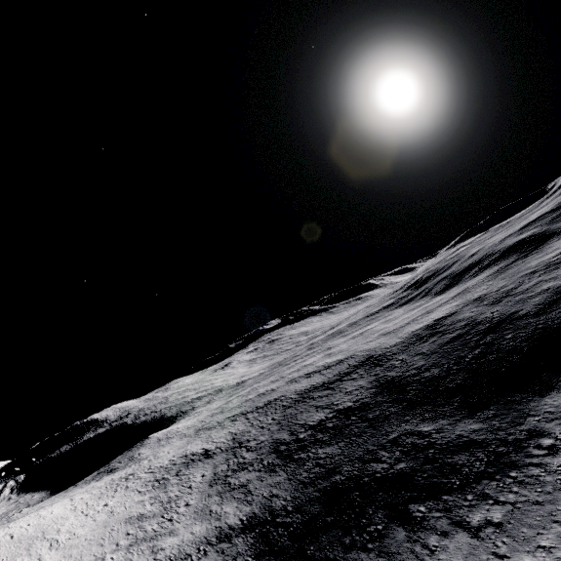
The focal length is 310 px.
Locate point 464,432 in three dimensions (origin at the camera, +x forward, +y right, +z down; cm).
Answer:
(3500, 2069, 1706)

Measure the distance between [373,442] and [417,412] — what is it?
293 inches

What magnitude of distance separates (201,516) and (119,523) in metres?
15.7

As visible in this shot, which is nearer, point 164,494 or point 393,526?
point 393,526

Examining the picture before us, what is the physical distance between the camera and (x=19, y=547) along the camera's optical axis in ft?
162

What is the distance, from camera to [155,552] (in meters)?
42.0

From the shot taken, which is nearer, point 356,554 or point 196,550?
point 356,554

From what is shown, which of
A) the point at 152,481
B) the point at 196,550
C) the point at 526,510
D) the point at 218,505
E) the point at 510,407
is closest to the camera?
the point at 526,510

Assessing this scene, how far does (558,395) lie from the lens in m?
31.1

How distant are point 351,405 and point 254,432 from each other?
77.9 ft

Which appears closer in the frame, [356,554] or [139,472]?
[356,554]

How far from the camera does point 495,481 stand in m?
27.1

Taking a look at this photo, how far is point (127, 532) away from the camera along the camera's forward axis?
48.6 m

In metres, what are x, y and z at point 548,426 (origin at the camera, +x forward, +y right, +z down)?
(28.48, 24.66, 13.46)

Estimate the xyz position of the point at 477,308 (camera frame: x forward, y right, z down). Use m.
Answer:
(64.46, 41.32, 6.02)

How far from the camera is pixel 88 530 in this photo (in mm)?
51660

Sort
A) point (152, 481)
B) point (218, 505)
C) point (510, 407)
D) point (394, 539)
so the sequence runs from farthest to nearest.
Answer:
point (152, 481) > point (218, 505) > point (510, 407) > point (394, 539)

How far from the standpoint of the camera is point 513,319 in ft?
162

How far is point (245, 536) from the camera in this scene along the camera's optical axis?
1552 inches

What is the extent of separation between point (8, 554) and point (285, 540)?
43.3 meters

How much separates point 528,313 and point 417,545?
1523 inches

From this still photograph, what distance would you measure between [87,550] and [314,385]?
50546 millimetres

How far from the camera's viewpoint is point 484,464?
29477 mm
